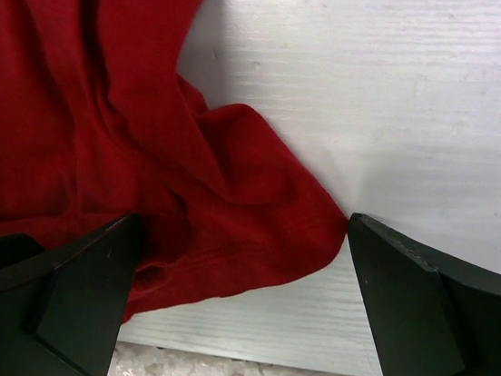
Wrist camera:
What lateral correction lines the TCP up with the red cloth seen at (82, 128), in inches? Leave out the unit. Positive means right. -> -2.5
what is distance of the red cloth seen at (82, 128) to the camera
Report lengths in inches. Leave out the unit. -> 5.6
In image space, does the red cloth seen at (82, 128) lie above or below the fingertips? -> above
